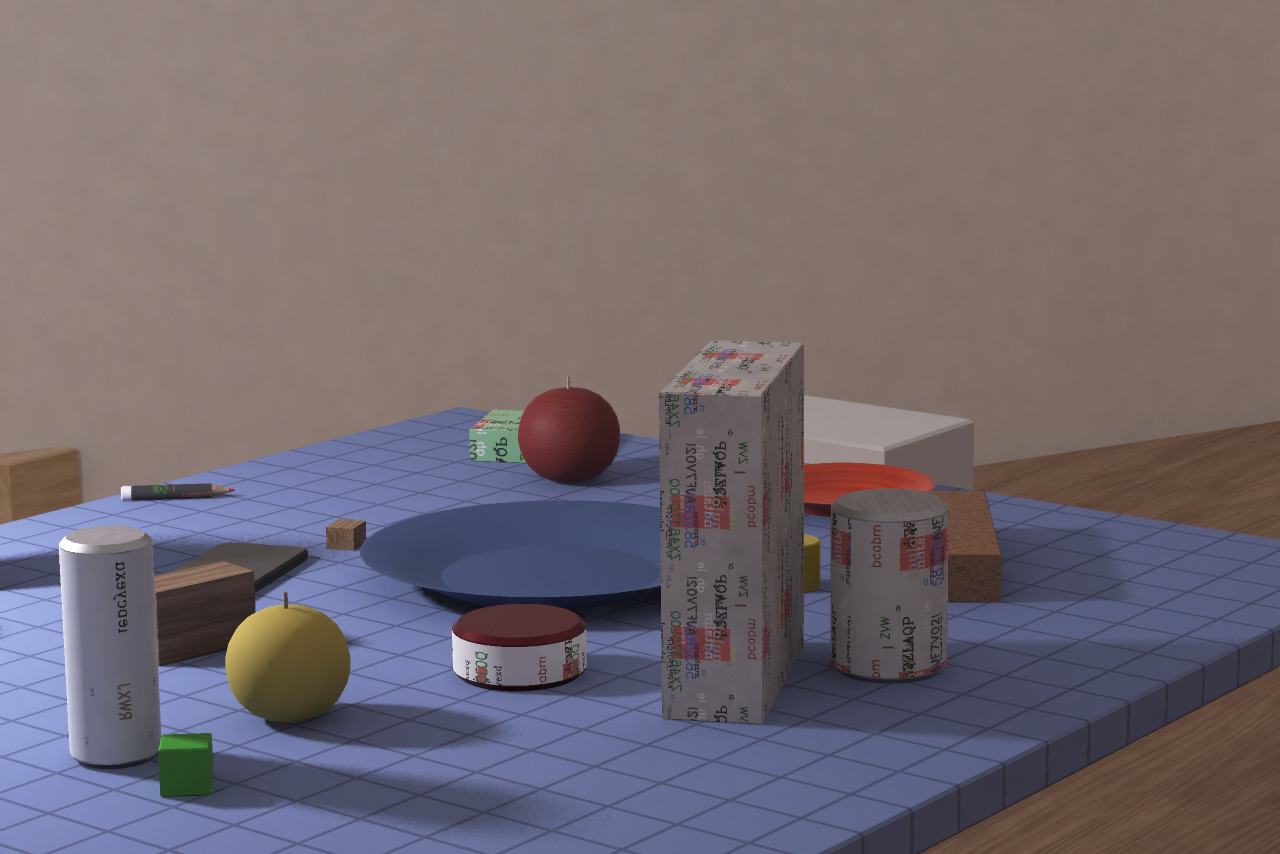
Operator: how far away is the box near <731, 530> from the block near <201, 609>
A. 2.7 ft B. 0.6 ft C. 1.3 ft
Robot: C
Operator: how far away is the can near <889, 585> from the spot at pixel <689, 680>
A. 0.2 ft B. 0.1 ft C. 0.5 ft D. 1.0 ft
Robot: C
Operator: how far away is the spot at pixel <1034, 624> from the spot at pixel <585, 422>
A. 0.7 ft B. 1.6 ft C. 1.1 ft
Robot: B
Operator: how far away is the spot at pixel <1246, 163> from the spot at pixel <164, 490>
A. 6.0 ft B. 12.0 ft
Robot: B
Operator: how far away is the spot at pixel <724, 430> from the spot at pixel <30, 412>
A. 9.7 ft B. 17.2 ft C. 30.5 ft D. 5.5 ft
Robot: A
Operator: in the picture how much farther away the spot at pixel <164, 490> is than the block near <201, 609>
A. 2.9 ft B. 0.7 ft C. 5.9 ft D. 1.4 ft
Robot: D
Operator: What's the range from the camera to the can near <889, 585>?
A. 6.1 ft B. 11.5 ft C. 3.2 ft
Robot: A
